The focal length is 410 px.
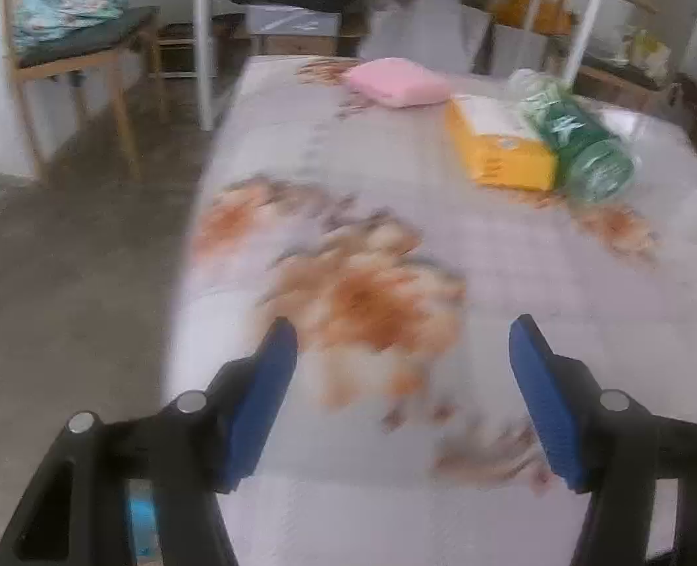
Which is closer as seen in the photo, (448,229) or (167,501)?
(167,501)

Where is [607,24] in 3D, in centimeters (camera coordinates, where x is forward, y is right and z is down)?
(173.5, 155.9, -155.4)

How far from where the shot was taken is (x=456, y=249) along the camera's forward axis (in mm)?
286

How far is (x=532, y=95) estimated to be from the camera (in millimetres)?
366

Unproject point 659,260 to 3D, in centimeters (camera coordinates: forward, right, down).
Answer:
(29.5, 28.4, -1.1)

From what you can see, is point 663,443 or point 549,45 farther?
point 549,45

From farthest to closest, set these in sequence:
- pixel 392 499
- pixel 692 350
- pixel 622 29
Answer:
1. pixel 622 29
2. pixel 692 350
3. pixel 392 499

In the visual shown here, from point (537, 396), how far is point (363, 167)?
0.938 ft

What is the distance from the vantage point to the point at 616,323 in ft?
0.827

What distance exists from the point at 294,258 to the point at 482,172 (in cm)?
17.8

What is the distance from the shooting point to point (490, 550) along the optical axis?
0.521ft

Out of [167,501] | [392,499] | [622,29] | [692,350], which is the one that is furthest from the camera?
[622,29]

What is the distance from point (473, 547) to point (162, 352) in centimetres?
71.4

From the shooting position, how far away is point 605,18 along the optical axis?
1706 mm

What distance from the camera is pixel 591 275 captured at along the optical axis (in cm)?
27.9

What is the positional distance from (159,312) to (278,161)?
0.593 metres

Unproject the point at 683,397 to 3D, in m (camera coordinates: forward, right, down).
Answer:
(0.205, 0.228, 0.092)

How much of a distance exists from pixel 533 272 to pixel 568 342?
0.061m

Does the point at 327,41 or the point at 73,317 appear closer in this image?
the point at 73,317

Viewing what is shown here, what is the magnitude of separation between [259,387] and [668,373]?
0.926 ft

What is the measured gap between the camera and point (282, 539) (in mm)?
160

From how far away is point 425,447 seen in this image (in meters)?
0.197

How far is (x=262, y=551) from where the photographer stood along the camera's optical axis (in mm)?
155
